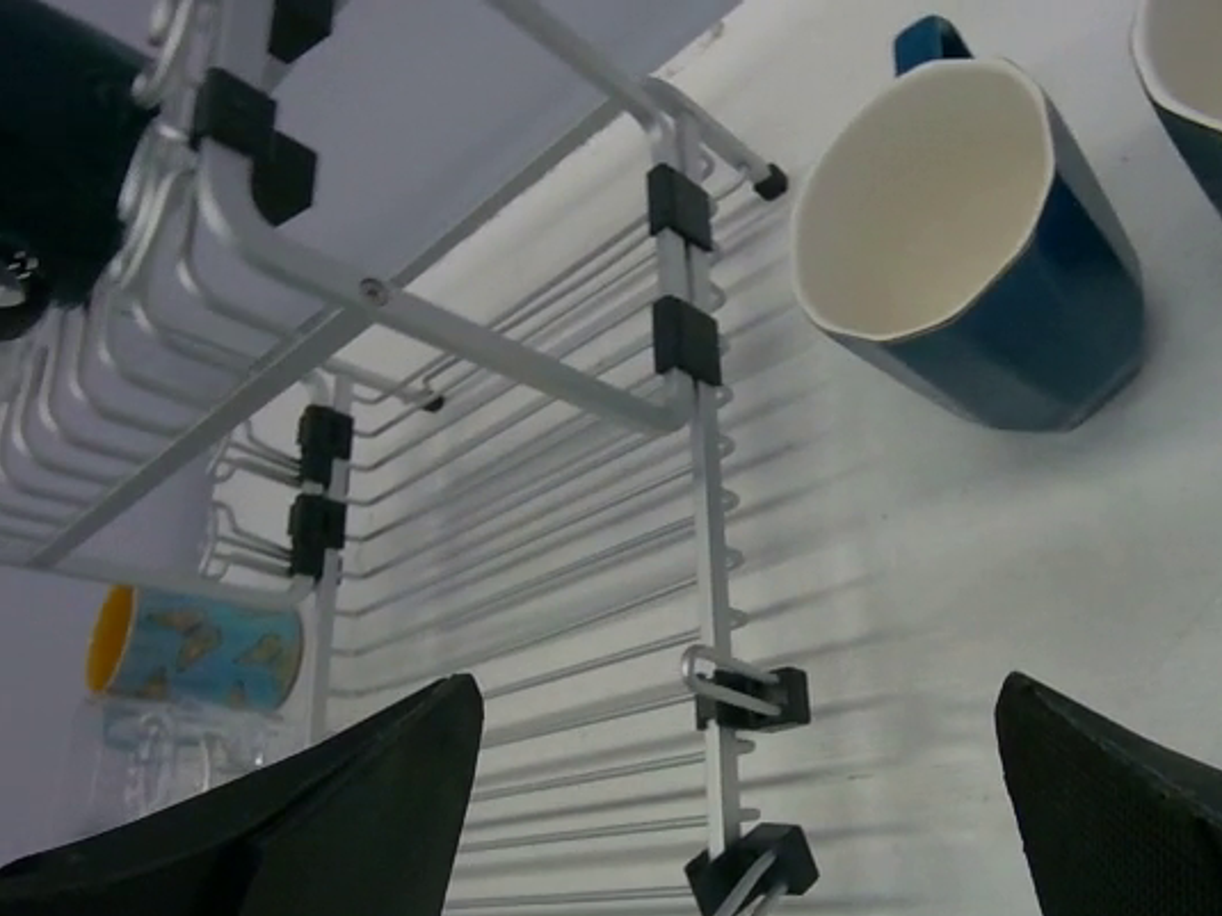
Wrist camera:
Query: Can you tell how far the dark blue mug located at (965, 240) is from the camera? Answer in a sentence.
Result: The dark blue mug located at (965, 240) is at a depth of 0.234 meters.
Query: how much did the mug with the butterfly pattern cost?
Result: i can't tell the price of that mug from a photo.
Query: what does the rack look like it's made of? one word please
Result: metal
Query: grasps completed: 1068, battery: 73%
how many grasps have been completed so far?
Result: 1068 grasps
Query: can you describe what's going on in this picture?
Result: a silvery wire dish rack stands on a white surface, seen at a tilted angle between two dark gripper fingers. a blue mug with a cream inside lies close to the rack, with part of another cup at the right edge. over on the left there's a light blue patterned cup with a yellow-orange inside, next to some clear glassware.
